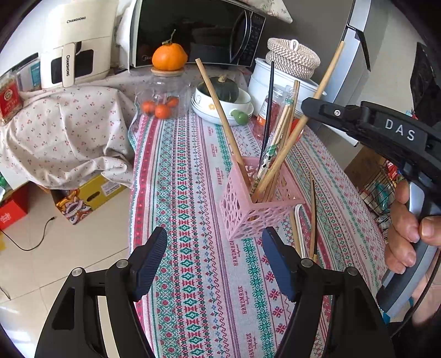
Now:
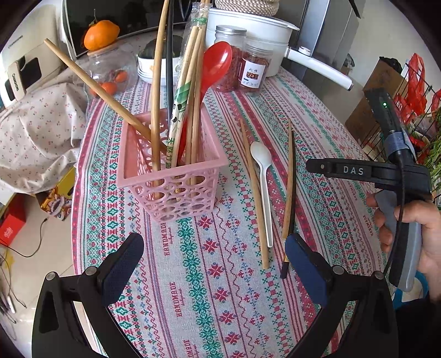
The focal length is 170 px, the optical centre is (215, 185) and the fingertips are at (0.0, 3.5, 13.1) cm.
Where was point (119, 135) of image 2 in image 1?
[182, 160]
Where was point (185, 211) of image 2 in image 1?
[253, 232]
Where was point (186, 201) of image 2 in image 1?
[263, 224]
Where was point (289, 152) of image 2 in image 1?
[311, 196]
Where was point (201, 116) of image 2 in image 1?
[282, 169]
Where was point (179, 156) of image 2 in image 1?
[262, 194]
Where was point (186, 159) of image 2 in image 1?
[264, 197]
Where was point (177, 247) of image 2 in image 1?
[243, 259]
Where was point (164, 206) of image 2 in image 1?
[248, 226]
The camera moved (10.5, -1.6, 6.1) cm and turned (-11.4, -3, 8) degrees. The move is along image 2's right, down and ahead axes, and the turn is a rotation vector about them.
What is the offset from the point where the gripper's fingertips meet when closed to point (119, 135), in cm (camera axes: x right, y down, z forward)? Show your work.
Same point in image 1: (182, 160)
Lens distortion: too large to triangulate
Estimated depth ≈ 24.5 cm
Right of the camera ≈ -16.3 cm
Down from the camera ≈ -8.6 cm
Offset = (right, down, depth) − fingertips = (-16.3, -8.6, 24.5) − (0.0, 3.5, 13.1) = (-16.3, -12.1, 11.4) cm
Between the fingers? no
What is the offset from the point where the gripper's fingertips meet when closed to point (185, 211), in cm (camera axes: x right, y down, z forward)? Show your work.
Same point in image 1: (253, 232)
Lens distortion: small
Without the rotation = (253, 232) rotated by (11.4, 3, -8) degrees = (265, 191)
Shift in x = 265 − 185 = 80 px
Pixels from centre = 265 − 215 = 50 px
Depth = (focal length × move right − pixels from centre × move ahead) / shift = (170 × 10.5 − 50 × 6.1) / 80 = (1785 − 305) / 80 = 1480 / 80 = 18.5 cm
Right of the camera ≈ -3.4 cm
Down from the camera ≈ 2.9 cm
Offset = (right, down, depth) − fingertips = (-3.4, 2.9, 18.5) − (0.0, 3.5, 13.1) = (-3.4, -0.6, 5.4) cm
Between the fingers? no
